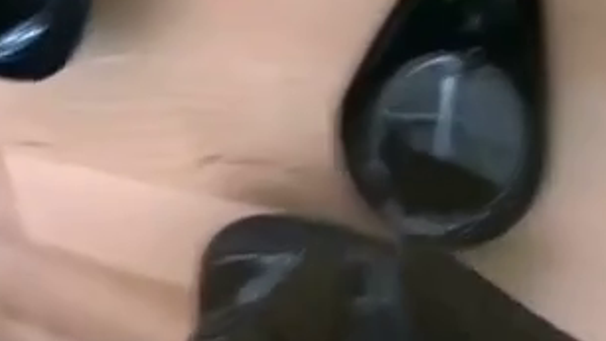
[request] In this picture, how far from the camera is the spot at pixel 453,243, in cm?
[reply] around 15.6 cm
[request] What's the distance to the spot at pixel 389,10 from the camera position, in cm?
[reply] around 14.5 cm
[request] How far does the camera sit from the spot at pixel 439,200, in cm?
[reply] around 14.9 cm
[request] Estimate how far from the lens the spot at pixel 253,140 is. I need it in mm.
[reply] around 184 mm
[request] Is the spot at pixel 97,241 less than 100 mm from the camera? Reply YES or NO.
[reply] NO
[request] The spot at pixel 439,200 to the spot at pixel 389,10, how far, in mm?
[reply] around 45 mm
